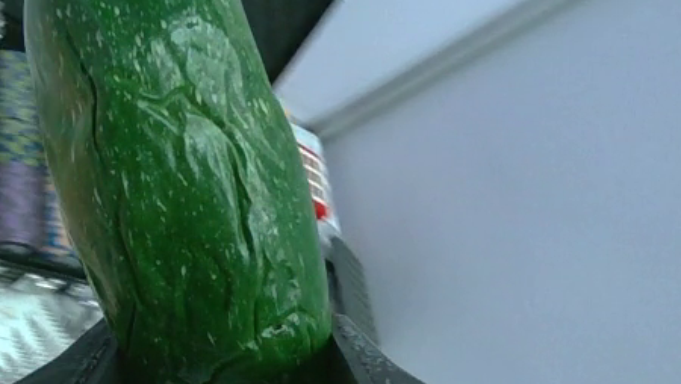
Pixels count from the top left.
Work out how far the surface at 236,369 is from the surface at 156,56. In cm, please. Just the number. 5.5
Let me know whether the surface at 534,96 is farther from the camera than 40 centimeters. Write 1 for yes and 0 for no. 1
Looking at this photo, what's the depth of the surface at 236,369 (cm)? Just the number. 11.3
